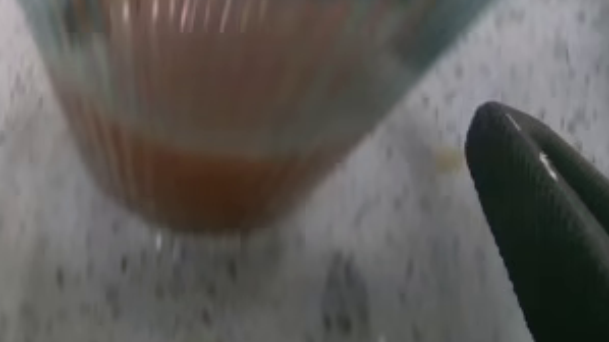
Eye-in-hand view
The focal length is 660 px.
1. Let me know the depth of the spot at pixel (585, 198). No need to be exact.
about 105 millimeters
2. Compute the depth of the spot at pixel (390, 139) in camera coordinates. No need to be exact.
about 185 millimeters
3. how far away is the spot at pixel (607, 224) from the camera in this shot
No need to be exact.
about 101 millimeters
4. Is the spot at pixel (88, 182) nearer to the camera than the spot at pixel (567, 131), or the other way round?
the spot at pixel (88, 182)
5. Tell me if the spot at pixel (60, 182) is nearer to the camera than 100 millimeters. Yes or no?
no
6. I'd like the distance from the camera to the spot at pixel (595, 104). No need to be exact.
about 203 millimeters
